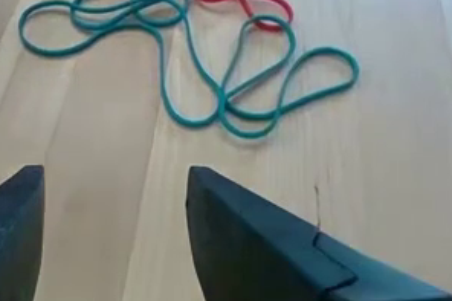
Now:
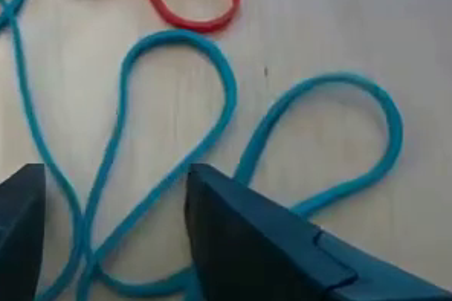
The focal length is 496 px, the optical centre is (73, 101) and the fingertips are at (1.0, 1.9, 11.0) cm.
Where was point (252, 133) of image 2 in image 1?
[292, 66]
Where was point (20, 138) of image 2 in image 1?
[188, 65]
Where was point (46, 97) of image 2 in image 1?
[200, 50]
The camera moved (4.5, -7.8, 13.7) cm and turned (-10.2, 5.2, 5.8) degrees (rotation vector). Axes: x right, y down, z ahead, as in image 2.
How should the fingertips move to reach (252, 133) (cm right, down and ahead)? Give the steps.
Match in image 1: (292, 66)
Lens distortion: small
With the camera's turn undone = (292, 66) rotated by (10.2, -5.2, -5.8) degrees = (237, -42)
Disparity in y = -42 − 133 = -175 px
Pixels from centre = -42 − 101 = -143 px
Depth = (focal length × move down − pixels from centre × move ahead) / disparity = (496 × (-7.8) − (-143) × 13.7) / (-175) = (-3868.8 − (-1959.1)) / (-175) = -1909.7 / (-175) = 10.9 cm
Right of the camera = (x − centre x) × depth / focal length = (252 − 73) × 10.9 / 496 = 3.9 cm
Down from the camera = (y − centre y) × depth / focal length = (133 − 101) × 10.9 / 496 = 0.7 cm
From the fingertips = (right, down, depth) − fingertips = (3.9, 0.7, 10.9) − (1.0, 1.9, 11.0) = (2.9, -1.2, -0.1) cm
If I closed now, would that point be between the fingertips? maybe
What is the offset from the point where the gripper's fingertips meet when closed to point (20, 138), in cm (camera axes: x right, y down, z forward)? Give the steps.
Match in image 1: (188, 65)
Lens distortion: small
With the camera's turn undone = (188, 65) rotated by (10.2, -5.2, -5.8) degrees = (135, -34)
Disparity in y = -34 − 138 = -172 px
Pixels from centre = -34 − 101 = -135 px
Depth = (focal length × move down − pixels from centre × move ahead) / disparity = (496 × (-7.8) − (-135) × 13.7) / (-172) = (-3868.8 − (-1849.5)) / (-172) = -2019.3 / (-172) = 11.7 cm
Right of the camera = (x − centre x) × depth / focal length = (20 − 73) × 11.7 / 496 = -1.3 cm
Down from the camera = (y − centre y) × depth / focal length = (138 − 101) × 11.7 / 496 = 0.9 cm
From the fingertips = (right, down, depth) − fingertips = (-1.3, 0.9, 11.7) − (1.0, 1.9, 11.0) = (-2.3, -1.0, 0.7) cm
If I closed now, would that point be between the fingertips? maybe
